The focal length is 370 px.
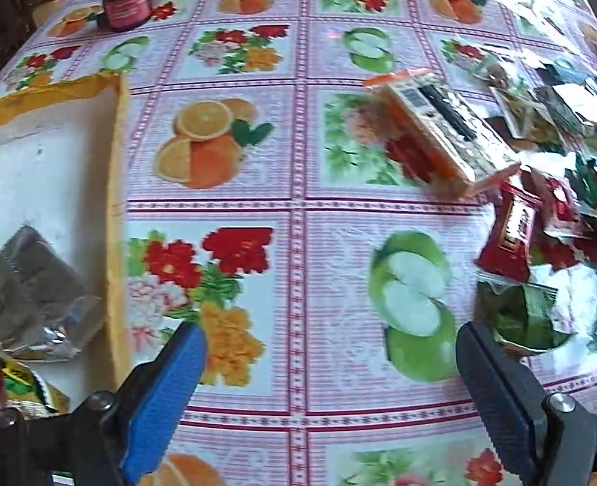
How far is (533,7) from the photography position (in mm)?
335

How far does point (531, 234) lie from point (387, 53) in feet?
0.667

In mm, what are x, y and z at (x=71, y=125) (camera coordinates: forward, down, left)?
(249, -92, 187)

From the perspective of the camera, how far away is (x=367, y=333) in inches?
6.93

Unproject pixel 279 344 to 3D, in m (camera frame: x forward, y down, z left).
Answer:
(0.174, 0.049, 0.010)

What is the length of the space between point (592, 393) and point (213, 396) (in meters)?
0.210

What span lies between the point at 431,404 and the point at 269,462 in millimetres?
81

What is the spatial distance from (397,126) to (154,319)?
0.665 ft

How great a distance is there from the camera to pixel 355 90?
10.53 inches

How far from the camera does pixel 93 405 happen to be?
7.1 centimetres

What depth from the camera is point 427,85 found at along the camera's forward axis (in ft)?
0.803

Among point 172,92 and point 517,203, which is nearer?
point 517,203

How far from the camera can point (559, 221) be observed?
19.1cm

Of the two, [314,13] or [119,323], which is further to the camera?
[314,13]

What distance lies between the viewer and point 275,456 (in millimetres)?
147

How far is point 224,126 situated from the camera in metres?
0.249

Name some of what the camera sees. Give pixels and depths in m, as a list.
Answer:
- silver pouch [37,300]: 0.156 m

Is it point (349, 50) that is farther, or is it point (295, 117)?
point (349, 50)
